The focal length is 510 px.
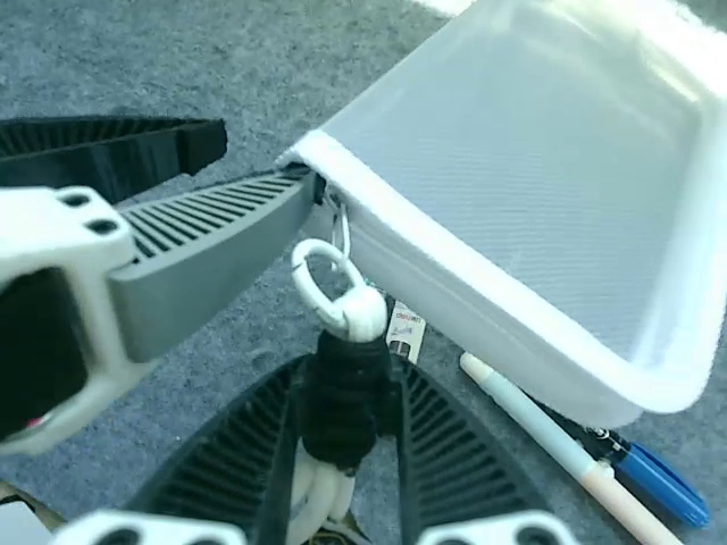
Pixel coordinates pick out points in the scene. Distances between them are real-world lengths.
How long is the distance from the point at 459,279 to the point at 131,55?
26.7cm

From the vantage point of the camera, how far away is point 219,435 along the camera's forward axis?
0.310 ft

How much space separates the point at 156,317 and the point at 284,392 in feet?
0.12

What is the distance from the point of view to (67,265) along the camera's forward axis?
0.07m

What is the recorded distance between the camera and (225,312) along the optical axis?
25.7 centimetres

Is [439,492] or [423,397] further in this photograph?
[423,397]

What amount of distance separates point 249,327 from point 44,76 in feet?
0.66

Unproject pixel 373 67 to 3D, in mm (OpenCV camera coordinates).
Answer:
(-2, -113, 282)

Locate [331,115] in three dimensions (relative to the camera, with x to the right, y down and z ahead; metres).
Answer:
(-0.024, -0.085, 0.277)

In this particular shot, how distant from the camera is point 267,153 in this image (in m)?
0.28

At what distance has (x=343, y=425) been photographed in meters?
0.12

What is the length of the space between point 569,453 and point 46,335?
0.21 metres

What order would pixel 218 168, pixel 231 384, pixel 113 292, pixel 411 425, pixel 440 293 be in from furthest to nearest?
pixel 218 168 > pixel 231 384 > pixel 440 293 > pixel 411 425 > pixel 113 292

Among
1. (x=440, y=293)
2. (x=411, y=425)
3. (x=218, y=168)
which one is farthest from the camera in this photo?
(x=218, y=168)

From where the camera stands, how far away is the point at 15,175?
0.350ft

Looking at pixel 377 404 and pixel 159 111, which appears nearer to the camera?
pixel 377 404

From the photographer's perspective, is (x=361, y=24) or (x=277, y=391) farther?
(x=361, y=24)

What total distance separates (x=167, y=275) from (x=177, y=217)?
0.80 inches

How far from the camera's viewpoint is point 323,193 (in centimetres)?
14.1

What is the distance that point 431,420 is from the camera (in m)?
0.10

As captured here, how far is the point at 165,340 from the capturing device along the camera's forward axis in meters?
0.09

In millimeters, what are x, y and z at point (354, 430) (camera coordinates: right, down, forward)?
(-5, 36, 115)

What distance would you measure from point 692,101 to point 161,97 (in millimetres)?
283
